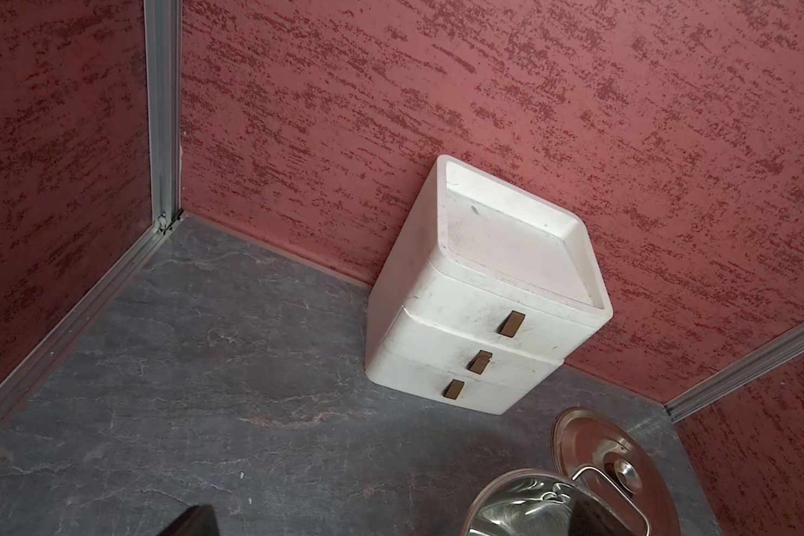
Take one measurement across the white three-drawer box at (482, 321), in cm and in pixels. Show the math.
Physical size ≈ 33.3 cm
Edge pixels: (445, 401), (540, 199)
Size in pixels = √((540 - 445)² + (401 - 199)²) = 223 px
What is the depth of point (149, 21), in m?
0.456
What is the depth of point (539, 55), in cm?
47.1
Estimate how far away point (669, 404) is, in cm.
90.6
